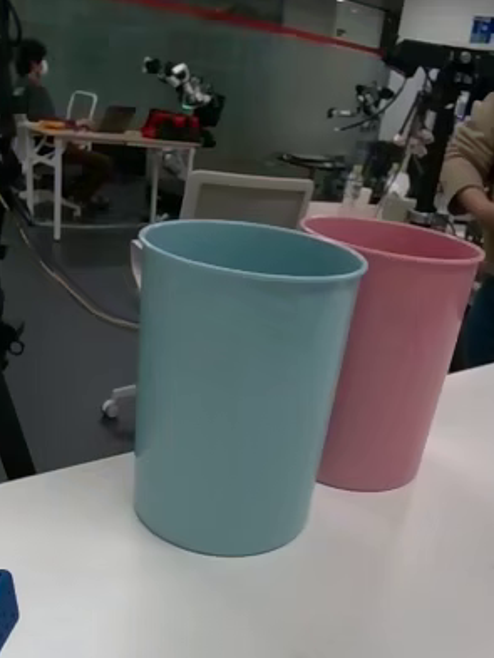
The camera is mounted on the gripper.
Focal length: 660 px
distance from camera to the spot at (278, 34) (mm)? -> 5672 mm.
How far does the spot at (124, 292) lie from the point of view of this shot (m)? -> 3.570 m.
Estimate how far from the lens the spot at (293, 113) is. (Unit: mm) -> 5807 mm.
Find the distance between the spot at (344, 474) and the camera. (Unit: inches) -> 21.6 in.
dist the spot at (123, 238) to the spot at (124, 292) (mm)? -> 1182 mm.
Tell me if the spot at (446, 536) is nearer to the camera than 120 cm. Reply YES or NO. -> YES.
